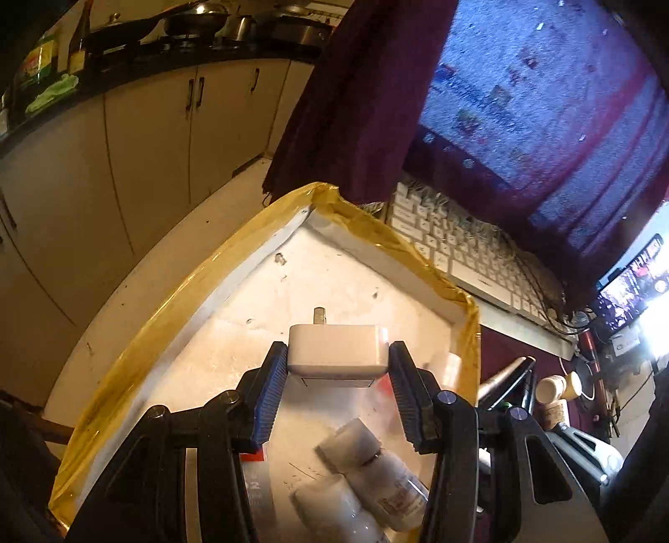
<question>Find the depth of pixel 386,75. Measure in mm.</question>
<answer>145mm.</answer>
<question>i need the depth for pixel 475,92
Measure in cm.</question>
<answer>19.3cm.</answer>
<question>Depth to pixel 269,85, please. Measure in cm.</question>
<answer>101.9cm.</answer>
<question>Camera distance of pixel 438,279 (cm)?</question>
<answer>21.0cm.</answer>
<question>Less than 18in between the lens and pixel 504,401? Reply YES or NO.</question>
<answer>YES.</answer>
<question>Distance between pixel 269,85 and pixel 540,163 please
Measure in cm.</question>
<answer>134.1cm.</answer>
